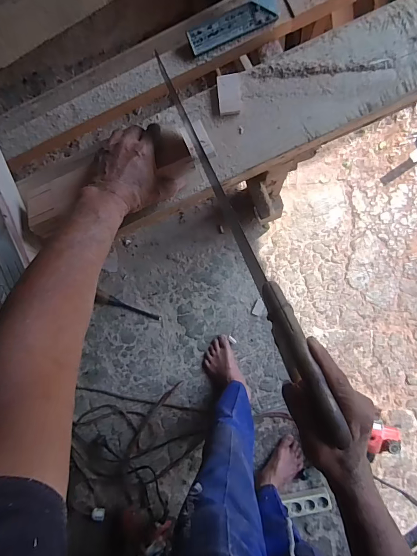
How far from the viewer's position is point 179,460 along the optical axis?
1.21 metres

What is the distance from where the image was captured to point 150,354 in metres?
1.23

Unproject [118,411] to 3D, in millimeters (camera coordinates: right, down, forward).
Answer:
(-313, 465, 1225)

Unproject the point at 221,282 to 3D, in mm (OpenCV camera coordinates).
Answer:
(47, 15, 1219)

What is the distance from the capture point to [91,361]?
4.053 feet

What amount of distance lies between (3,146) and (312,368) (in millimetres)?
640

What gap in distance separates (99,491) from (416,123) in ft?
5.42

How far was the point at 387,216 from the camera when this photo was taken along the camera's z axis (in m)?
1.18

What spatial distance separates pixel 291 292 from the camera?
3.972 ft

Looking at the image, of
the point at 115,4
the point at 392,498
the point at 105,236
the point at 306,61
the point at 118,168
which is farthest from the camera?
the point at 392,498

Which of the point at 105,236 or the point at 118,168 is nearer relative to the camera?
the point at 105,236

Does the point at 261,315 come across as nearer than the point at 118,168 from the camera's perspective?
No

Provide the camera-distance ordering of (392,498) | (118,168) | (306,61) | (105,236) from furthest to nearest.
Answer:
(392,498), (306,61), (118,168), (105,236)

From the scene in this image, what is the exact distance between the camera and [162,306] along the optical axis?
1.24 metres

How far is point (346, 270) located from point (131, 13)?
1051 mm

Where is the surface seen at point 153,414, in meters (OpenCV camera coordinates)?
(-0.191, 0.472, 1.215)

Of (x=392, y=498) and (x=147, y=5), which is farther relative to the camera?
(x=392, y=498)

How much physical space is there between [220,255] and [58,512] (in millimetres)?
1026

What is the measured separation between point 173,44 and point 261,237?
68.2cm

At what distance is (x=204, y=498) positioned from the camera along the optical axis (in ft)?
2.10

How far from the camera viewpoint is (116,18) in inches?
42.12

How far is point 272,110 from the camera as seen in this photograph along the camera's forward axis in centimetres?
52.1

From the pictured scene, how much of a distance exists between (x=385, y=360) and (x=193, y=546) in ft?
2.90
